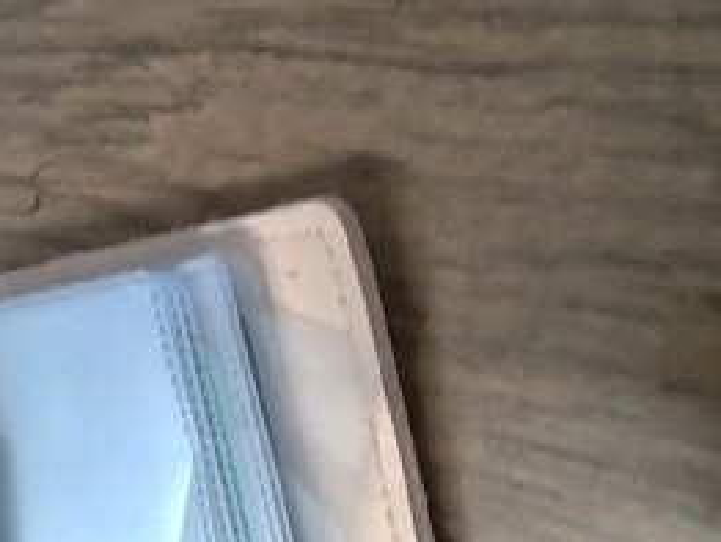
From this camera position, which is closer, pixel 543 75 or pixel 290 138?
pixel 543 75

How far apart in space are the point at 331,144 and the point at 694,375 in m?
0.051

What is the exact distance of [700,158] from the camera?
10.8cm

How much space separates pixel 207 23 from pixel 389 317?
0.149 ft

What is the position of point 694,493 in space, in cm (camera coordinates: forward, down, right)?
(11.3, 2.3, 3.5)

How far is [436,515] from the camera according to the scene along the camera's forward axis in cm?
13.2

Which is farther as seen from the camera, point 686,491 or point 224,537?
point 224,537

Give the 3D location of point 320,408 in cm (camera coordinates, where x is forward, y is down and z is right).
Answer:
(12.9, 1.7, -0.5)

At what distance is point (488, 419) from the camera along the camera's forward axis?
0.412ft

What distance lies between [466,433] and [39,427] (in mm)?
64

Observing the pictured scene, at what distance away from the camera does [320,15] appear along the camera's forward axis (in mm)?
131

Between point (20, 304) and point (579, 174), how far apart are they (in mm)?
81

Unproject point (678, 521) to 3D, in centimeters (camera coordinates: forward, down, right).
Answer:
(11.4, 2.7, 3.4)

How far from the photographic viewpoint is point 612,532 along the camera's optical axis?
11.9cm

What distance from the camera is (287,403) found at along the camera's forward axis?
13.1 cm

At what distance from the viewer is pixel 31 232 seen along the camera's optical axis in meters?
0.169

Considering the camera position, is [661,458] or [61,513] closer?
[661,458]

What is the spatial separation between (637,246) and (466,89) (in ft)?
0.084

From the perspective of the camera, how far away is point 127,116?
0.152m

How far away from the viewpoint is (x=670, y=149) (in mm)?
109

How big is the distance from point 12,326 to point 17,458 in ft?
0.068
